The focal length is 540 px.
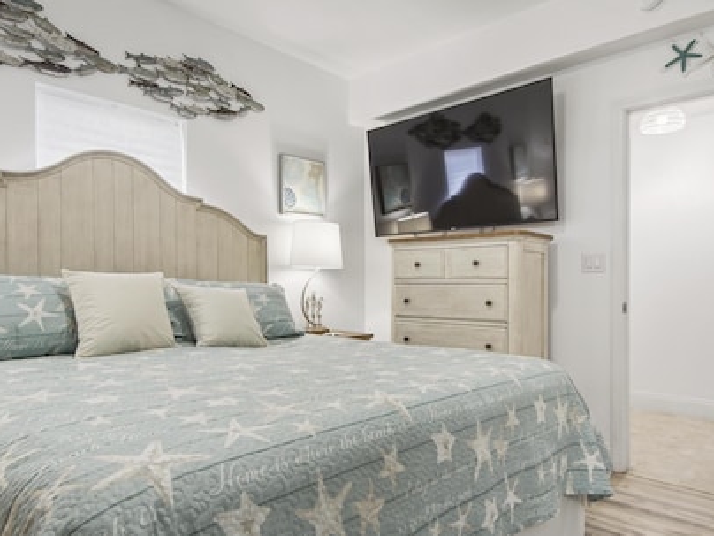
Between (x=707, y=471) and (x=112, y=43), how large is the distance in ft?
13.2

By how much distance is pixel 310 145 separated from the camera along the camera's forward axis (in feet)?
13.2

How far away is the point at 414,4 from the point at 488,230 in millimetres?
1423

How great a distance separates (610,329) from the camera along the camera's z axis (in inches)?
120

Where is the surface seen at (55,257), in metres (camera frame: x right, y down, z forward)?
(-1.46, -0.05, 2.61)

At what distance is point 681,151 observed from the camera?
438cm

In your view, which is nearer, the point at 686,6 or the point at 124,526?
the point at 124,526

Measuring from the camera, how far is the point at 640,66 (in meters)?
3.02

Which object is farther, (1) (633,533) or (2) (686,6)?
(2) (686,6)

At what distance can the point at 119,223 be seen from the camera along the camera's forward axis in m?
2.84

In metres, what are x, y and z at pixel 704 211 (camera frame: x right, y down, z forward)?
(2.70, -0.44, 4.26)

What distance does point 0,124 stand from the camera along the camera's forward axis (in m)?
2.54

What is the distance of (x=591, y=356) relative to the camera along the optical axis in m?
3.13

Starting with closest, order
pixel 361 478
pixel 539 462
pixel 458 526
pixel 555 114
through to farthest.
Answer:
pixel 361 478 → pixel 458 526 → pixel 539 462 → pixel 555 114

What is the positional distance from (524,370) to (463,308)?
1.49 metres

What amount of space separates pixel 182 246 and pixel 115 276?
759 mm

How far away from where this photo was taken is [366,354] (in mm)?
2140

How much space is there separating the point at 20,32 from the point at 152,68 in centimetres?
68

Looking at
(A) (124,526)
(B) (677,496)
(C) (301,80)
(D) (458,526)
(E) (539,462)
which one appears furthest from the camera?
(C) (301,80)

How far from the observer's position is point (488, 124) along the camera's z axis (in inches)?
139

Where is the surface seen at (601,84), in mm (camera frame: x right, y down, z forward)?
(1412, -1058, 3177)

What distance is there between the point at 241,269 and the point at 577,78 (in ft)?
7.68
